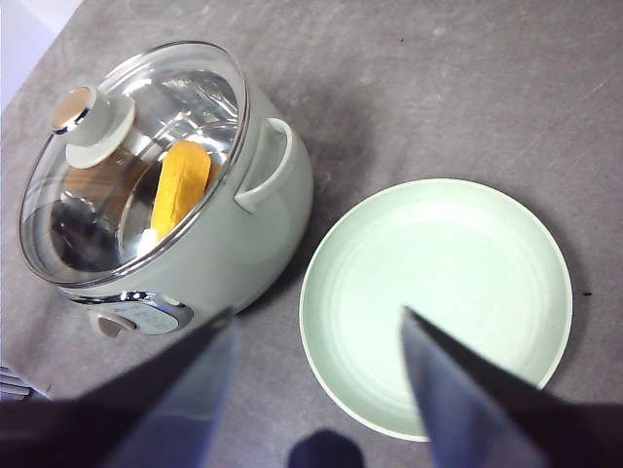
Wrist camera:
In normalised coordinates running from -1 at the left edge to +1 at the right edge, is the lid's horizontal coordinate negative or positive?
Negative.

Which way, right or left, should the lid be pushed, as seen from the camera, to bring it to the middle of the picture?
Right.

